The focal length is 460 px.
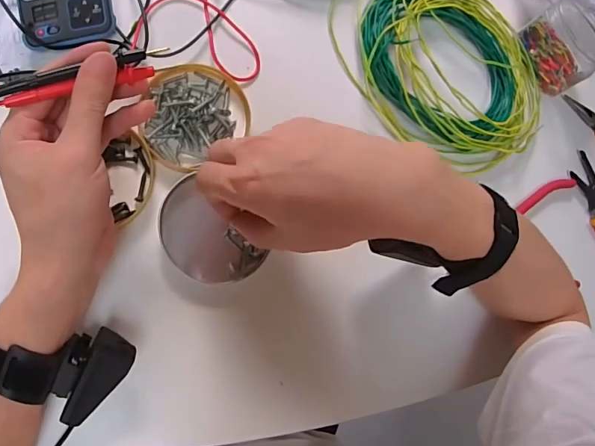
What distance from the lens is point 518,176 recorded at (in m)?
0.428

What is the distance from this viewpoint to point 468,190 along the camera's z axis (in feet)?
0.852

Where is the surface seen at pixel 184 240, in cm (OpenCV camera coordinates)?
(-8.0, 1.3, 32.4)

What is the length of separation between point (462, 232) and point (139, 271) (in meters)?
0.217

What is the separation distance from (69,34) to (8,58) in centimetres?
6.3

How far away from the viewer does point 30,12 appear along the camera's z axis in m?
0.282

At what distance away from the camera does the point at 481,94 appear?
0.431 m

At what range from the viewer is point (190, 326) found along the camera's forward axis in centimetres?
31.6

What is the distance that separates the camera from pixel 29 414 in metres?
0.232

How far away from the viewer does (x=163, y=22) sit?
349mm

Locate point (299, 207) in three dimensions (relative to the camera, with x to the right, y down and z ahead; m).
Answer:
(0.001, -0.008, 0.241)

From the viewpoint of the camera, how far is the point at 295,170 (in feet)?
0.773

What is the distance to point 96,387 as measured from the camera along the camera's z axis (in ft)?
0.842

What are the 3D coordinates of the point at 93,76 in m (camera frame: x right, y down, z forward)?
(-0.105, -0.077, 0.215)
